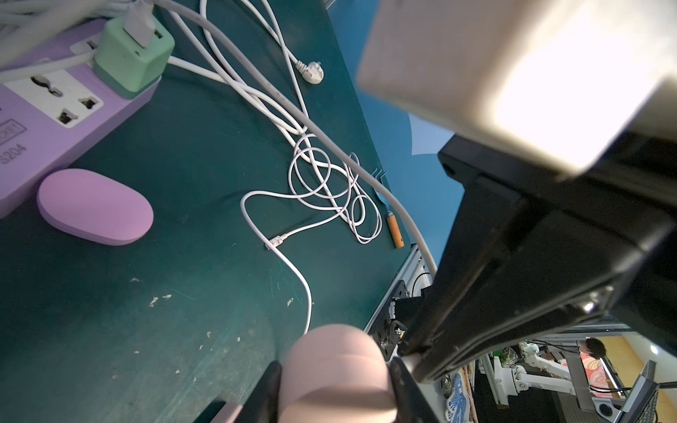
(1) What is the current distance between the fingertips and the purple oval case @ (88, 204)?
A) 0.18 metres
B) 0.33 metres
C) 0.60 metres
D) 1.09 metres
Solution: A)
(2) how far the mint-green cube charger from gripper fingers
A) 0.45 metres
B) 0.22 metres
Solution: B)
